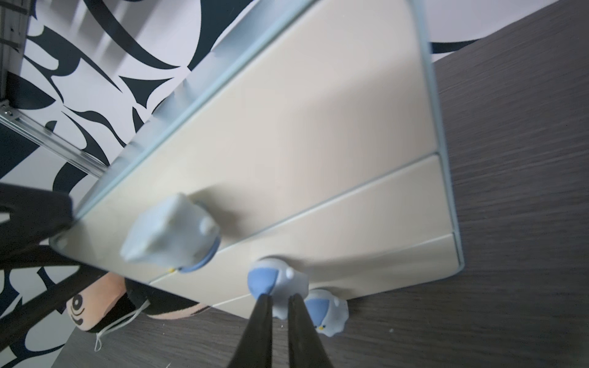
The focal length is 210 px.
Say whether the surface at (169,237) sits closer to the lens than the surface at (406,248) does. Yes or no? yes
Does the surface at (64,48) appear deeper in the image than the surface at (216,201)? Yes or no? yes
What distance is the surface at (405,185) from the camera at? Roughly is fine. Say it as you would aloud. three inches
